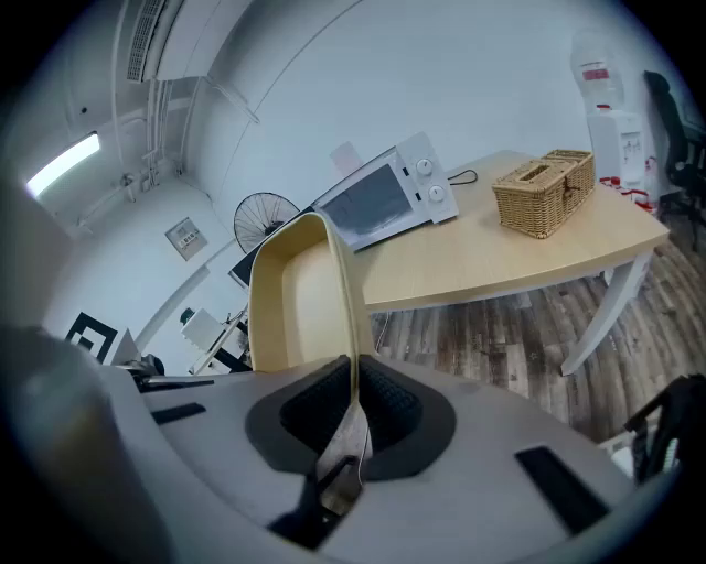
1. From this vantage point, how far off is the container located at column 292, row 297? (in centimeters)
Roughly 18.8 centimeters.
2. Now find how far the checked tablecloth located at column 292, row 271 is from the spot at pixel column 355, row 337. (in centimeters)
Checked tablecloth not visible.
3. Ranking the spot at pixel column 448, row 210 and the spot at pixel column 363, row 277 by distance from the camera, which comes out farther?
The spot at pixel column 363, row 277.
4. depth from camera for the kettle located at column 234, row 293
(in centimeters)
No kettle in view.
